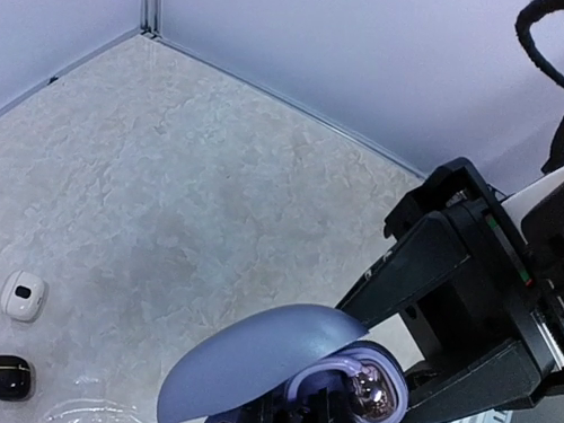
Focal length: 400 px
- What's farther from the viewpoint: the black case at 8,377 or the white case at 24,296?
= white case
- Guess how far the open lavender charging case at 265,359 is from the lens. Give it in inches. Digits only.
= 3.4
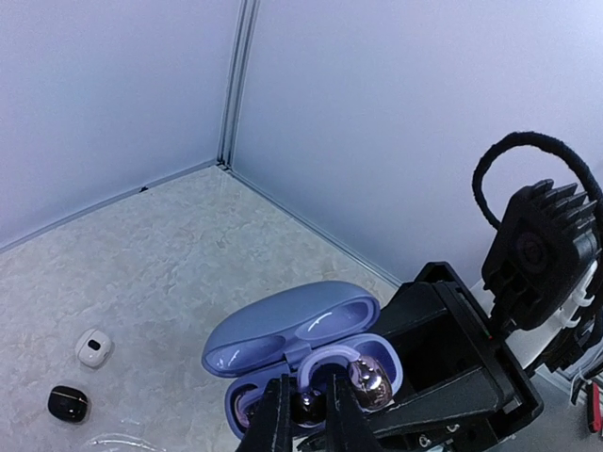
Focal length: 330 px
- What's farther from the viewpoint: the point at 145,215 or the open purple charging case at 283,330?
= point at 145,215
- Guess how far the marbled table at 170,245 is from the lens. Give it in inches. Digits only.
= 22.7
